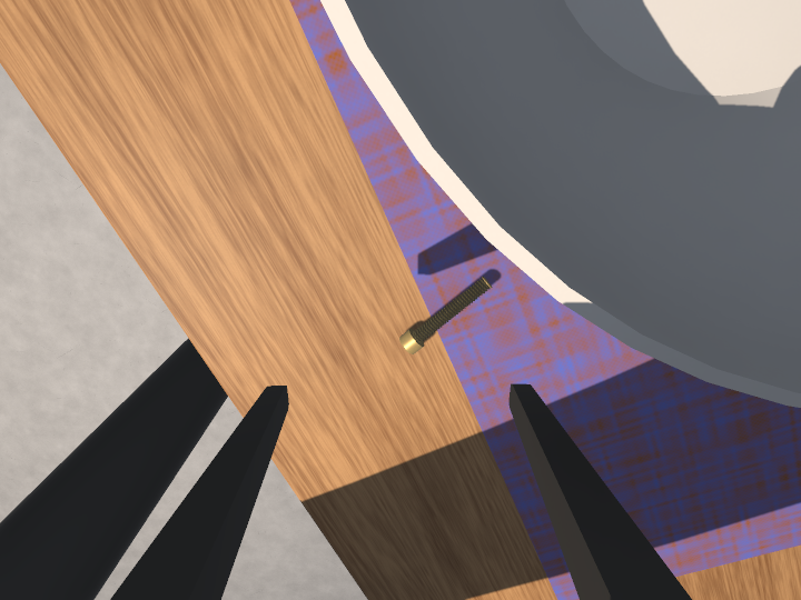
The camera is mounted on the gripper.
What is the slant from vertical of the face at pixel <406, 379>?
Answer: 90°
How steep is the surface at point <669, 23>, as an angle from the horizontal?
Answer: 0°
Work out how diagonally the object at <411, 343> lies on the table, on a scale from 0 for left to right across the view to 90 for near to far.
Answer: 42°
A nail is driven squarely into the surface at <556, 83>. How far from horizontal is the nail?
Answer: 46°
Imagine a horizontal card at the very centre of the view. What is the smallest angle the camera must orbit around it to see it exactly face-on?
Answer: 22°
